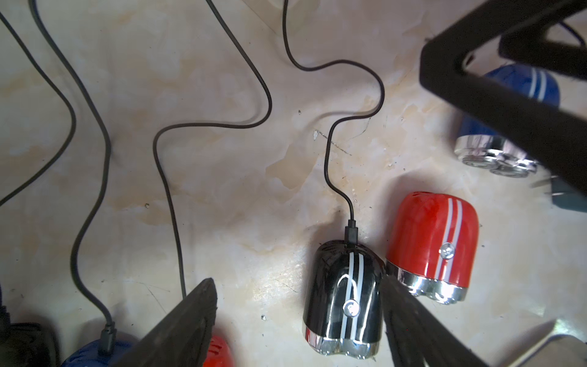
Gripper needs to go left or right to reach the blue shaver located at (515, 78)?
I'd say right.
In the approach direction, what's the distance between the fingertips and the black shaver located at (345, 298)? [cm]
2.5 cm or so.
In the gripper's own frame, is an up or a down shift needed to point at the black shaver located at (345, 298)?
It's down.
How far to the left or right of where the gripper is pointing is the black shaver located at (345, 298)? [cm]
It comes to 3.3 cm right.
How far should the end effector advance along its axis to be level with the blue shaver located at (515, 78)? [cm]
The blue shaver located at (515, 78): 9.2 cm.
